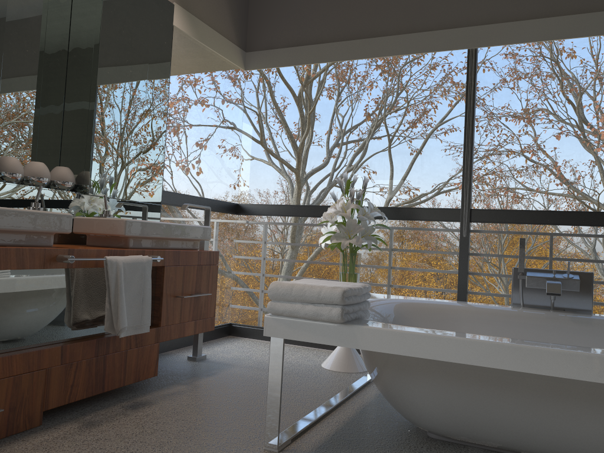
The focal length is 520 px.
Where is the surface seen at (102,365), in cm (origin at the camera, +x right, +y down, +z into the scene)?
(-90, 66, 237)

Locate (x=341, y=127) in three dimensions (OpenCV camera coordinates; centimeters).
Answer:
(148, -349, 1940)

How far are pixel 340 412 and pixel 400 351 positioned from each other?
84 cm

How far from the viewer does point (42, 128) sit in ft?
9.27

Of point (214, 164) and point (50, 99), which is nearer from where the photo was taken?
point (50, 99)

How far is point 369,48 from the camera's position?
3.88 m

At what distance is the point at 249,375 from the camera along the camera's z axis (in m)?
3.04

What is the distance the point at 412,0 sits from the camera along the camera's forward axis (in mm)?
3783

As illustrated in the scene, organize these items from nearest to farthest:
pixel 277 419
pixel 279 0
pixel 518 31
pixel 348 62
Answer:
pixel 277 419 < pixel 518 31 < pixel 279 0 < pixel 348 62

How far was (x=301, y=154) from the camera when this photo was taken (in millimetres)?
17097

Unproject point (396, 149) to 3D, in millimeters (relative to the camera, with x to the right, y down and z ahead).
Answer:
(1052, -797, 5813)

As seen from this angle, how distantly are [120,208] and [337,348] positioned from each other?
63.0 inches

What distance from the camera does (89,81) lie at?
2.88 metres

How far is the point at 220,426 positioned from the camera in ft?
7.17

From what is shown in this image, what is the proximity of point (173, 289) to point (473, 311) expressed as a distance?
5.28 feet

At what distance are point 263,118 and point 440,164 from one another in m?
15.0

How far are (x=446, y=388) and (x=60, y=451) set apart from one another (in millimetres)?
1412

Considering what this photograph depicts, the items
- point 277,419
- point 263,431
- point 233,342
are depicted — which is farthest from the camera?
point 233,342

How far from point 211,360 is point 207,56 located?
23.8 ft

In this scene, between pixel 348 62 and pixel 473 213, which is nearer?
pixel 473 213

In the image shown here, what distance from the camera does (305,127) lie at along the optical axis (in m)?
16.5

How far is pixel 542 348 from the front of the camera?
5.27 ft
